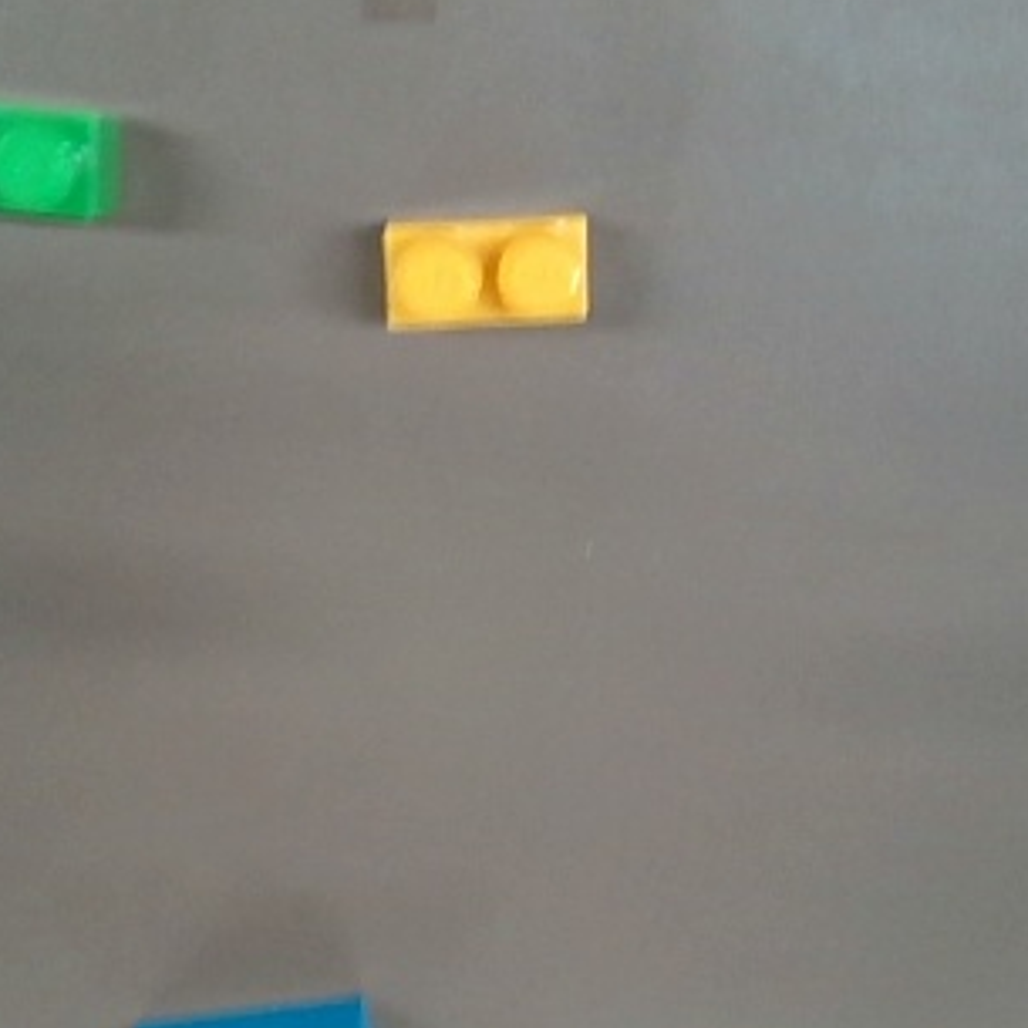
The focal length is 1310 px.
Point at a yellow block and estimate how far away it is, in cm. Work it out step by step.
Location: (456, 271)
Opposite edges: (389, 279), (584, 267)
Apparent size = sqrt((584 - 389)^2 + (279 - 267)^2) = 195 px
Real size ≈ 6.0 cm
Distance = focal length * real size / apparent size = 1310 * 6.0 / 195 = 40.3 cm
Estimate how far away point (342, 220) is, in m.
0.43
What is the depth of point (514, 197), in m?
0.43
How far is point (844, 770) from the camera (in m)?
0.50
